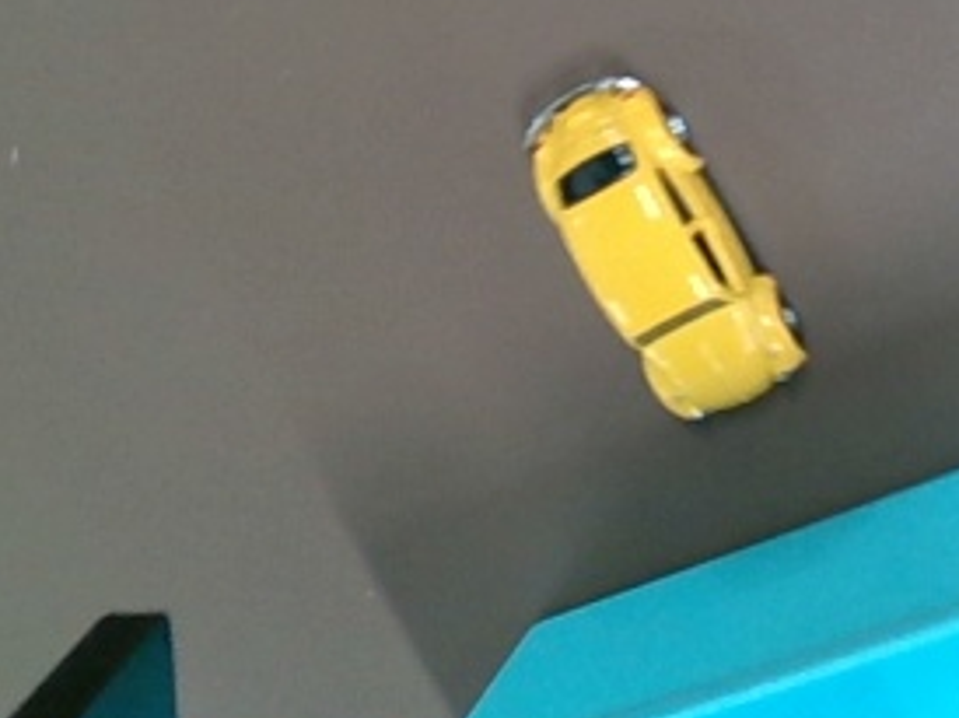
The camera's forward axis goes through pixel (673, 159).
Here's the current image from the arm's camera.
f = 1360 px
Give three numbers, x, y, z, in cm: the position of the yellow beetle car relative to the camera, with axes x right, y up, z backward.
(-1.5, -0.8, -39.0)
